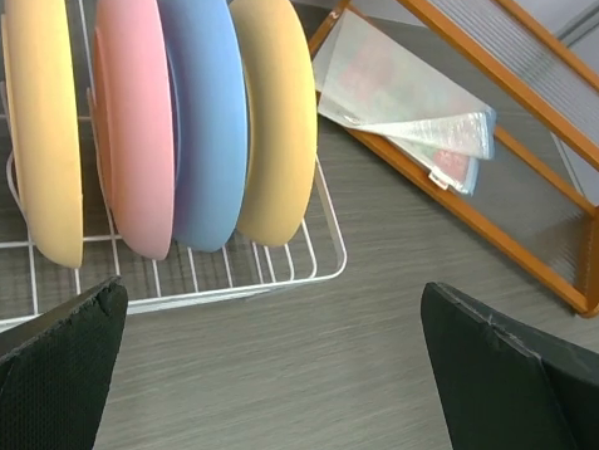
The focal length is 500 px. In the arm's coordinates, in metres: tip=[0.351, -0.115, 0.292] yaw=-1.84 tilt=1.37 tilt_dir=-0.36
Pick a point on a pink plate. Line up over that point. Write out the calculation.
Pink plate: at (132, 116)
Going straight down, the gripper lands at: (130, 400)
Error right in the picture: about -0.044 m
Error up in the picture: about 0.115 m
Picture right, in the arm's axes = (cos(yaw), sin(yaw)) = (cos(-1.84), sin(-1.84)) = (-0.266, -0.964)
Picture up, in the arm's axes = (-sin(yaw), cos(yaw)) = (0.964, -0.266)
Move = error right * picture right + error up * picture up = -0.044 * (-0.266, -0.964) + 0.115 * (0.964, -0.266) = (0.123, 0.012) m
Goal = tip + move = (0.351, -0.115) + (0.123, 0.012) = (0.474, -0.103) m
Distance to move = sqrt(0.123^2 + 0.012^2) = 0.124 m
Lined up before moving (within 0.02 m)? 0.124 >= 0.02, so no
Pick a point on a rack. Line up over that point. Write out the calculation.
Rack: at (15, 285)
Going straight down, the gripper lands at: (130, 400)
Error right in the picture: about -0.095 m
Error up in the picture: about 0.076 m
Picture right, in the arm's axes = (cos(yaw), sin(yaw)) = (cos(-1.84), sin(-1.84)) = (-0.266, -0.964)
Picture up, in the arm's axes = (-sin(yaw), cos(yaw)) = (0.964, -0.266)
Move = error right * picture right + error up * picture up = -0.095 * (-0.266, -0.964) + 0.076 * (0.964, -0.266) = (0.099, 0.071) m
Goal = tip + move = (0.351, -0.115) + (0.099, 0.071) = (0.450, -0.044) m
Distance to move = sqrt(0.099^2 + 0.071^2) = 0.122 m
Lined up before moving (within 0.02 m)? 0.122 >= 0.02, so no
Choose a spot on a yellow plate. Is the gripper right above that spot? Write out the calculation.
Yellow plate: at (38, 59)
Going straight down, the gripper lands at: (130, 400)
Error right in the picture: about -0.090 m
Error up in the picture: about 0.118 m
Picture right, in the arm's axes = (cos(yaw), sin(yaw)) = (cos(-1.84), sin(-1.84)) = (-0.266, -0.964)
Picture up, in the arm's axes = (-sin(yaw), cos(yaw)) = (0.964, -0.266)
Move = error right * picture right + error up * picture up = -0.090 * (-0.266, -0.964) + 0.118 * (0.964, -0.266) = (0.138, 0.055) m
Goal = tip + move = (0.351, -0.115) + (0.138, 0.055) = (0.489, -0.060) m
Distance to move = sqrt(0.138^2 + 0.055^2) = 0.149 m
Lined up (within 0.02 m)? 0.149 >= 0.02, so no
